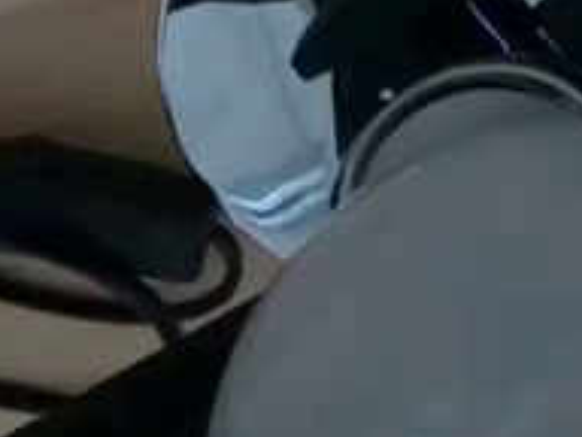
Operator: Estimate how far point (341, 304) lies from point (334, 332) in the physical scene.
Robot: 0.2 cm
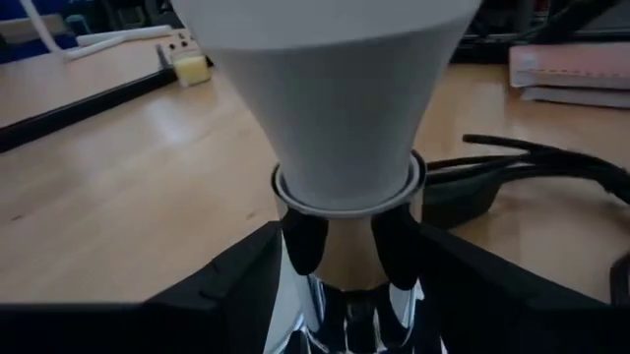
Operator: Estimate how far point (82, 286) lies from point (423, 150) in the physical scene.
A. 10.8 cm B. 23.0 cm
Robot: B
